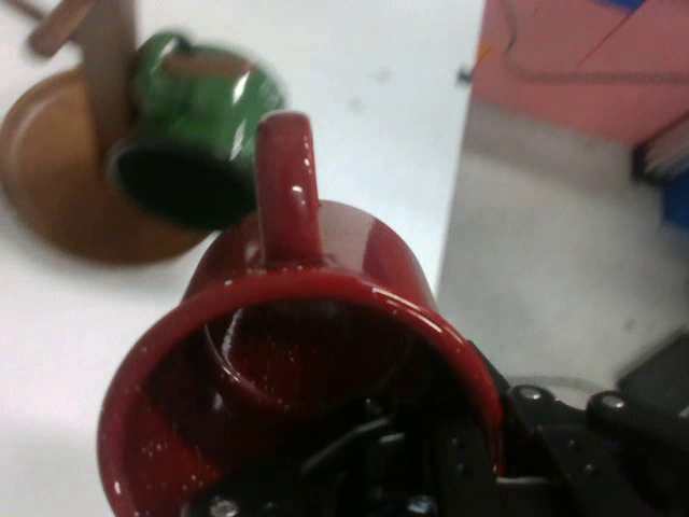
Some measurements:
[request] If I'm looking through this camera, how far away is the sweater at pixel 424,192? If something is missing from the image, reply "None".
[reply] None
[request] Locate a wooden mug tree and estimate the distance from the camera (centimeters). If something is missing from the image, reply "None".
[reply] 97,162, 42 centimetres
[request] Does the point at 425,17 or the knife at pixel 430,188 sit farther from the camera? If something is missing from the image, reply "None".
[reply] None
